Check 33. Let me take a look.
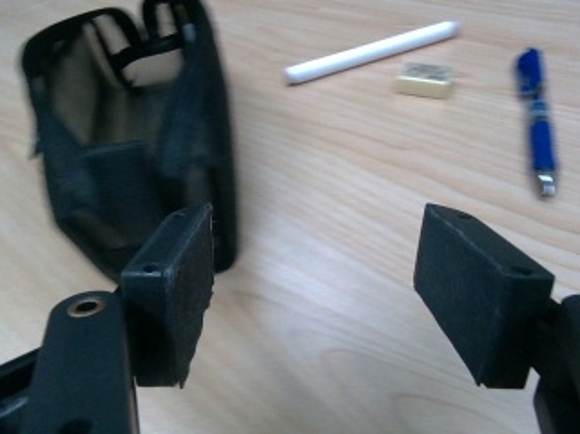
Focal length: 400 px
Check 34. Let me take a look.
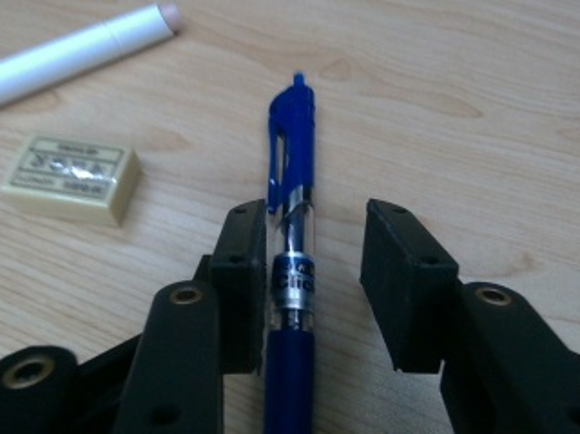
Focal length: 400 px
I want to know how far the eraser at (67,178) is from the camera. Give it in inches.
~4.3 in

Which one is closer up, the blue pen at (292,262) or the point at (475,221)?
the blue pen at (292,262)

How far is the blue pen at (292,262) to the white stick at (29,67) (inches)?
~4.6 in

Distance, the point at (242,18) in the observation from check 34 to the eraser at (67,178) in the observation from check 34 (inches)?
~4.2 in

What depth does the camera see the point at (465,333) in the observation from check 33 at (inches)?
~3.2 in

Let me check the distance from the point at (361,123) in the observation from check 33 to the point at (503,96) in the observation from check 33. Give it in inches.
~3.7 in

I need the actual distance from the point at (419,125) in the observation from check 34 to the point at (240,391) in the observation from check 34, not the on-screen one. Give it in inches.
~4.3 in

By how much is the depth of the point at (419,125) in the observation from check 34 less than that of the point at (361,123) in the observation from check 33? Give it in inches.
4.1 in

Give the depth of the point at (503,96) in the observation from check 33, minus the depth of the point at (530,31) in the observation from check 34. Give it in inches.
2.9 in

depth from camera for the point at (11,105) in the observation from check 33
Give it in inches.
~12.1 in

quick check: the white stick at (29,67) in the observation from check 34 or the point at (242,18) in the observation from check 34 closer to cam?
the white stick at (29,67) in the observation from check 34

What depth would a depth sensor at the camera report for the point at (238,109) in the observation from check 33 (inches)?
~10.8 in

